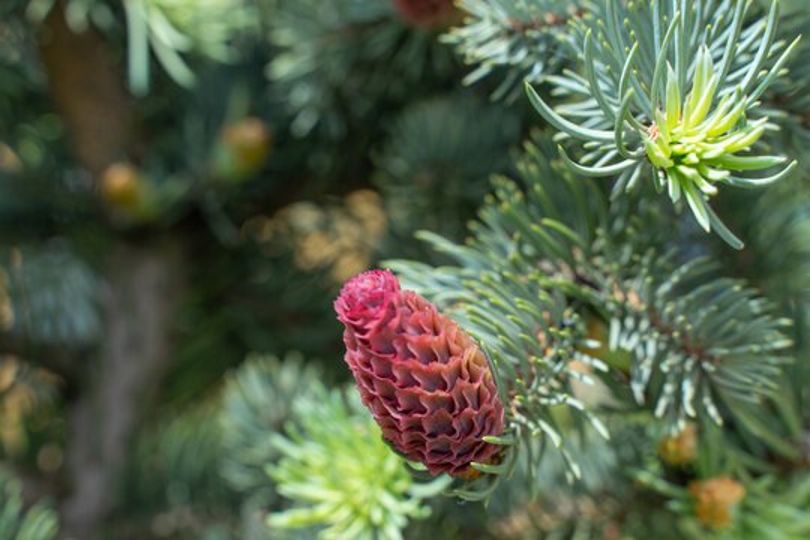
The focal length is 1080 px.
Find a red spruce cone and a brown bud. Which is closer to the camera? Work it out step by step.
Red spruce cone: at (419, 375), depth ~ 19.4 cm
Brown bud: at (243, 147), depth ~ 33.4 cm
Comparison: 19.4 < 33.4
Closer to the camera: red spruce cone
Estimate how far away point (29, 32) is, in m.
0.344
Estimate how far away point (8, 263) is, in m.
0.375
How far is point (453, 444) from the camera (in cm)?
19.8
